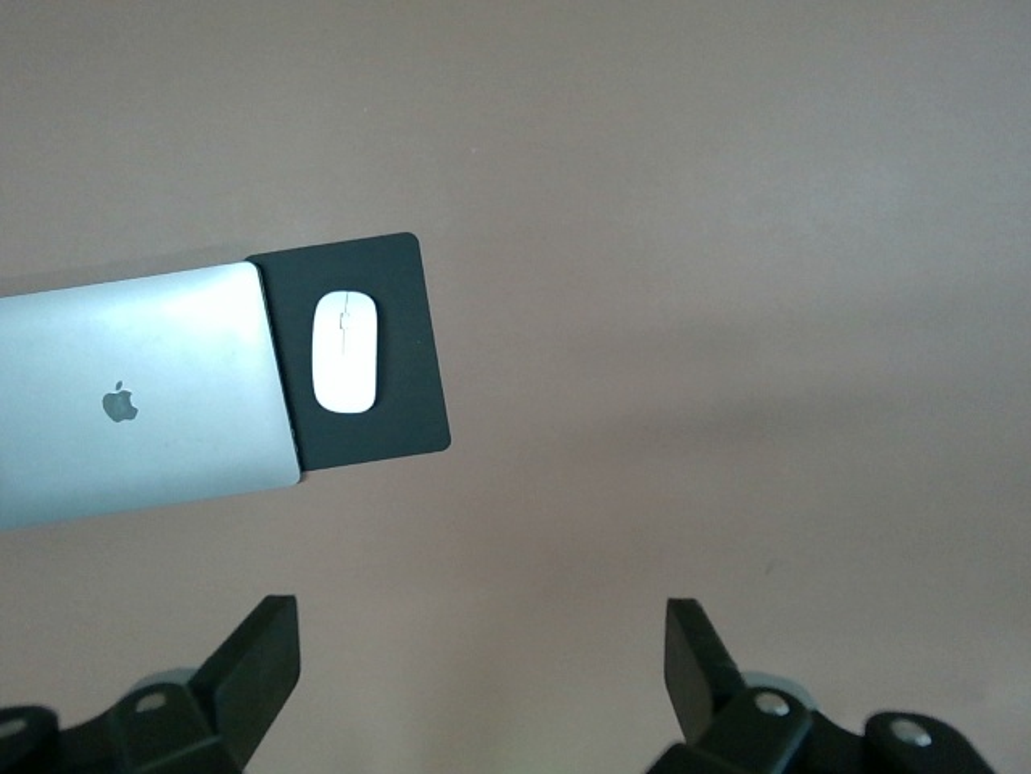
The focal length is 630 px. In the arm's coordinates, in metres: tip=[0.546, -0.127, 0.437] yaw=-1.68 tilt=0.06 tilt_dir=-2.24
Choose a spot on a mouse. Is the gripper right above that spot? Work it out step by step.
Mouse: at (347, 349)
Spot straight below the gripper: (487, 404)
Gap right in the image ~ -0.126 m
Gap up in the image ~ 0.057 m
Image right, in the arm's axes = (cos(yaw), sin(yaw)) = (cos(-1.68), sin(-1.68)) = (-0.109, -0.994)
Image up, in the arm's axes = (-sin(yaw), cos(yaw)) = (0.994, -0.109)
Move = gap right * image right + gap up * image up = -0.126 * (-0.109, -0.994) + 0.057 * (0.994, -0.109) = (0.070, 0.119) m
Target = tip + move = (0.546, -0.127) + (0.070, 0.119) = (0.616, -0.008) m
Length of the move = sqrt(0.070**2 + 0.119**2) = 0.138 m
Lined up (within 0.02 m)? 0.138 >= 0.02, so no
